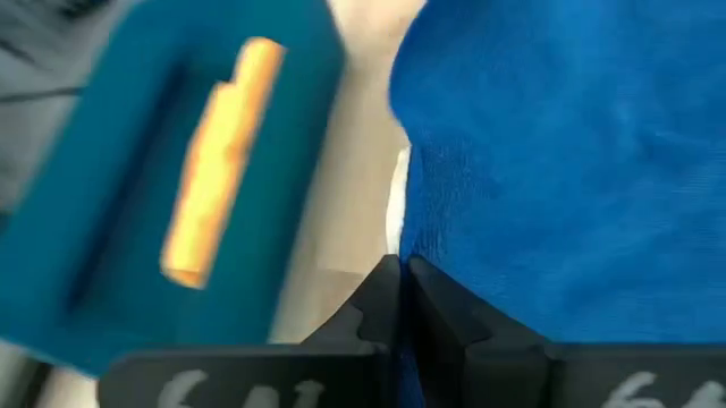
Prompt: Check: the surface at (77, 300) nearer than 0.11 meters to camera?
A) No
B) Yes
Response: A)

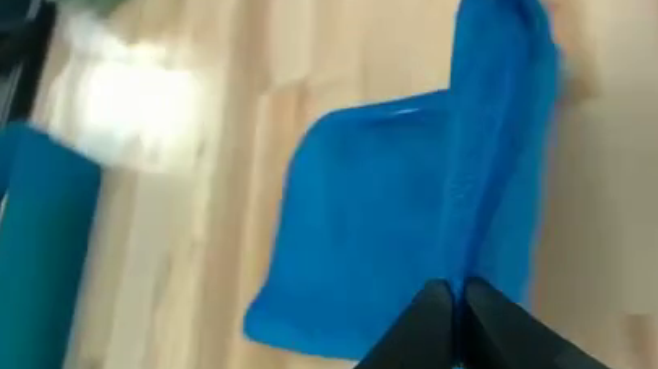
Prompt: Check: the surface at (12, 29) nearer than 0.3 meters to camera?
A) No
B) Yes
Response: A)

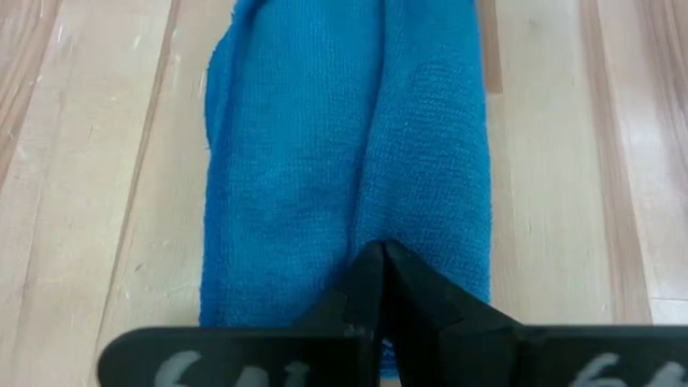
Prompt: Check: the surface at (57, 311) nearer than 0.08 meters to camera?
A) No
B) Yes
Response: A)

